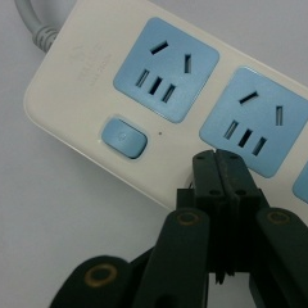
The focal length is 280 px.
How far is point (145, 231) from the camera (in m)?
0.142
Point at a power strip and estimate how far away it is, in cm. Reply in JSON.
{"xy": [67, 71], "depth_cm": 11.9}
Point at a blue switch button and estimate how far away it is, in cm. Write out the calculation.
Location: (125, 136)
Opposite edges: (105, 126), (143, 150)
Size in the image = √((143 - 105)² + (150 - 126)²) = 45 px
True size ≈ 1.9 cm
Depth = focal length × true size / size in the image = 280 × 1.9 / 45 = 11.8 cm
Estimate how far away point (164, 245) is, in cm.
6.1
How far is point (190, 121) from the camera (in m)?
0.112
